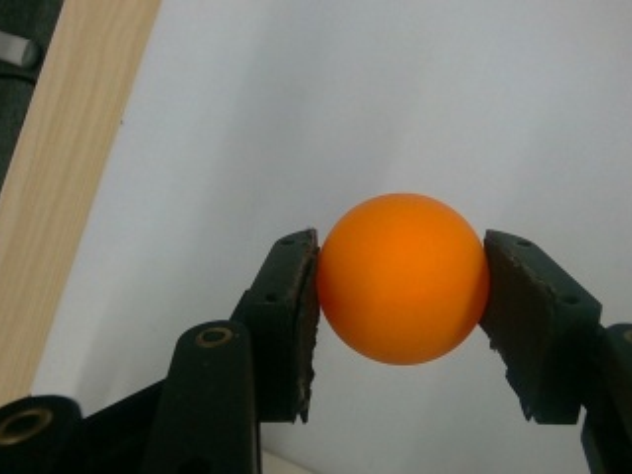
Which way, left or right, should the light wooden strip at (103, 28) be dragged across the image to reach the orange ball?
right
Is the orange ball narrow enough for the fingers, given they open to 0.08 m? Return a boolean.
true
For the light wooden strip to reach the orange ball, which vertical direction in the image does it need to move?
down
